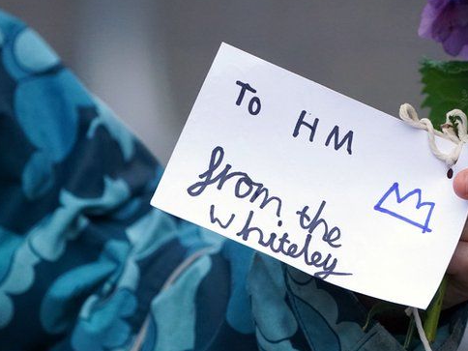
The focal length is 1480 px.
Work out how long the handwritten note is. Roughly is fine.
Roughly 108 mm.
